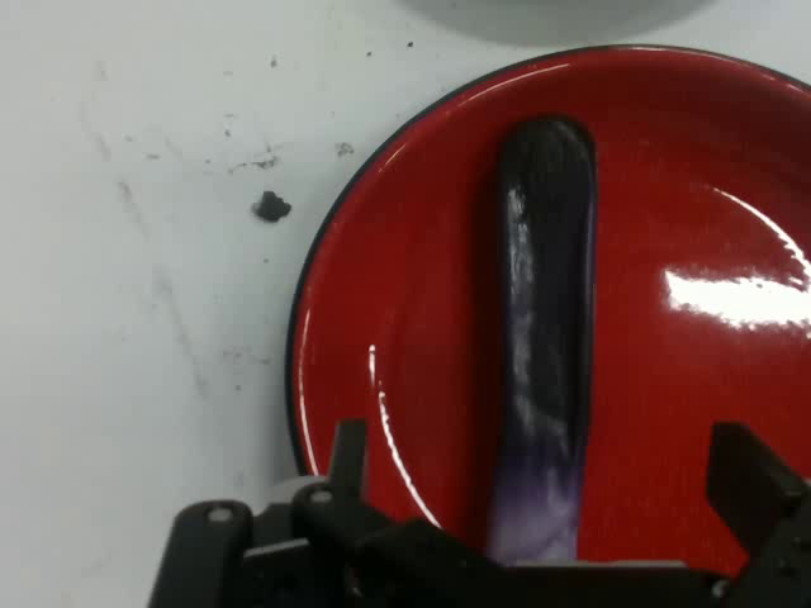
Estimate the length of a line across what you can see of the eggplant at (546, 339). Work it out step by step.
Real size ≈ 3.0 cm
Endpoints: (503, 339), (592, 341)
Size in pixels = √((592 − 503)² + (341 − 339)²) = 89 px
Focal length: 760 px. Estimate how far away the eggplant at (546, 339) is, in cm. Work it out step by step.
Distance from the camera = focal length × real size / size in pixels = 760 × 3.0 / 89 = 25.6 cm
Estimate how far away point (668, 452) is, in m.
0.285
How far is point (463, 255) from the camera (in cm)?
31.1
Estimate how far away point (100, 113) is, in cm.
35.6
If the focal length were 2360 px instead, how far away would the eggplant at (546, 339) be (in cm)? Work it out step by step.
Distance from the camera = focal length × real size / size in pixels = 2360 × 3.0 / 89 = 79.6 cm
